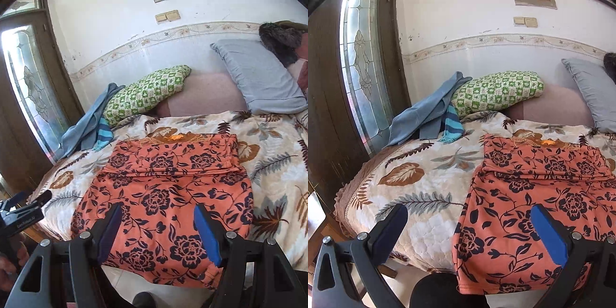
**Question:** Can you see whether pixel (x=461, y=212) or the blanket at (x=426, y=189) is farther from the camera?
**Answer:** The blanket at (x=426, y=189) is the more distant one.

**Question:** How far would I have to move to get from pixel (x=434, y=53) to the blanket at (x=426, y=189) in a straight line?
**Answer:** My estimate is 116.2cm.

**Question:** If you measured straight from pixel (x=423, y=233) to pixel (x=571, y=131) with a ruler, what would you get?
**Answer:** Close to 74.9cm.

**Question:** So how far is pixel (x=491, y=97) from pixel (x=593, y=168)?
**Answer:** About 56.3cm apart.

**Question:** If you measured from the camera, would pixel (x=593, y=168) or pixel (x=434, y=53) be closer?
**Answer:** That would be pixel (x=593, y=168).

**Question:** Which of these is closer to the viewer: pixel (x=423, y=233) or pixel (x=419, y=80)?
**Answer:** It looks like pixel (x=423, y=233) is nearer.

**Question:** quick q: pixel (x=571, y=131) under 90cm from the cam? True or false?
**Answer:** True.

